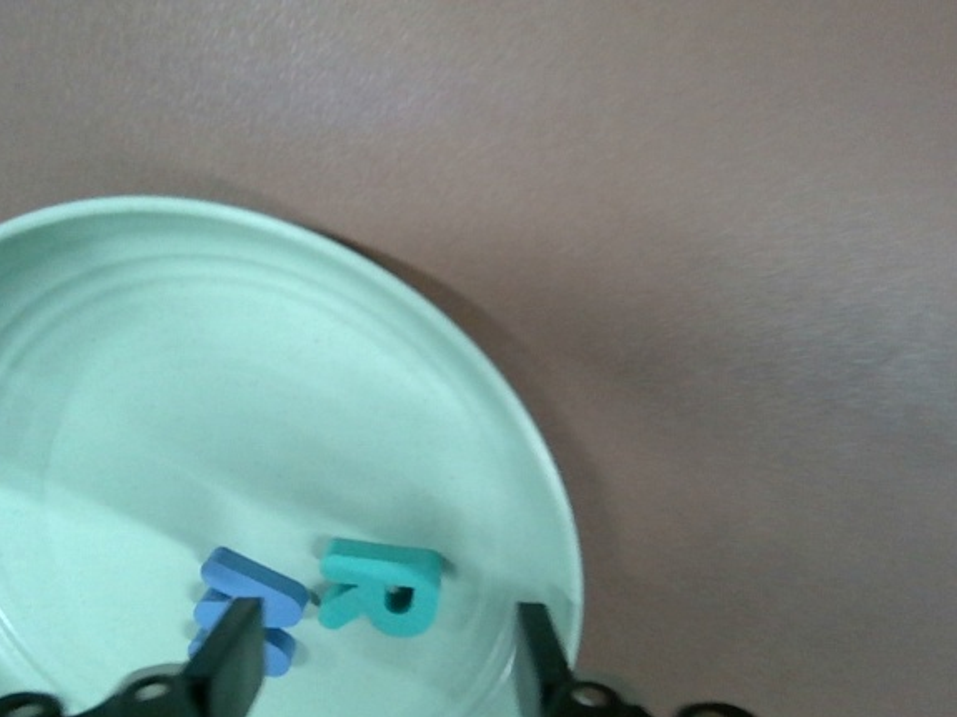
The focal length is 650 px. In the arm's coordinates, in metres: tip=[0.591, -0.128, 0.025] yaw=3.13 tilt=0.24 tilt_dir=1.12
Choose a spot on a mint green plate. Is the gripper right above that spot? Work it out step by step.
Mint green plate: at (142, 383)
Spot straight below the gripper: (399, 605)
Error right in the image ≈ -0.071 m
Error up in the image ≈ 0.063 m
Image right, in the arm's axes = (cos(yaw), sin(yaw)) = (cos(3.13), sin(3.13)) = (-1.000, 0.012)
Image up, in the arm's axes = (-sin(yaw), cos(yaw)) = (-0.012, -1.000)
Move = error right · image right + error up · image up = -0.071 · (-1.000, 0.012) + 0.063 · (-0.012, -1.000) = (0.070, -0.064) m
New position = tip + move = (0.591, -0.128) + (0.070, -0.064) = (0.661, -0.192) m
Length of the move = √(0.070² + (-0.064)²) = 0.095 m
Lined up (within 0.02 m)? 0.095 ≥ 0.02, so no
